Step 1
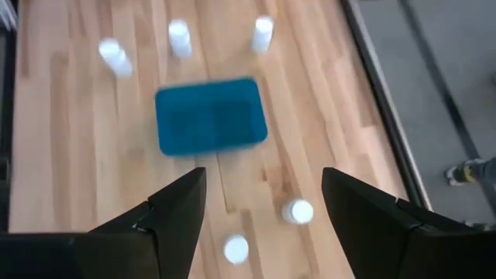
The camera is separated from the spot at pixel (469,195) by 1.469 metres.
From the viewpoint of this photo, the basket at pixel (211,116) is 0.499 metres away.
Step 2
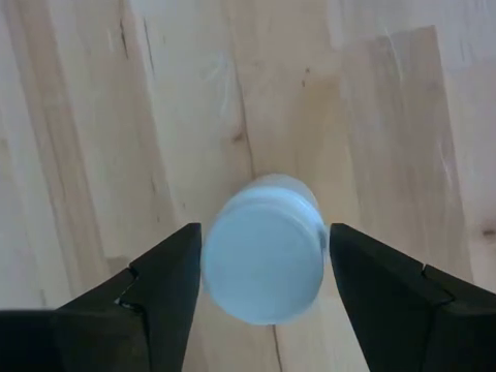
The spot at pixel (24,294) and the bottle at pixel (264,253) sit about 0.169 metres from each other.
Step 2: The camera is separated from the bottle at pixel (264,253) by 0.093 metres.
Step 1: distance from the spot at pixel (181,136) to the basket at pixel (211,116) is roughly 0.069 metres
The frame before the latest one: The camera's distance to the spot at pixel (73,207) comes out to 0.432 metres.
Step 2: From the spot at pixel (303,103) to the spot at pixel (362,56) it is 0.032 metres.
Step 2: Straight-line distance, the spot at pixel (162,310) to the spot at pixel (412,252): 0.127 metres.
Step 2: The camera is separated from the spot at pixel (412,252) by 0.155 metres.
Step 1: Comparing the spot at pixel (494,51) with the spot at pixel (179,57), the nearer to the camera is the spot at pixel (179,57).
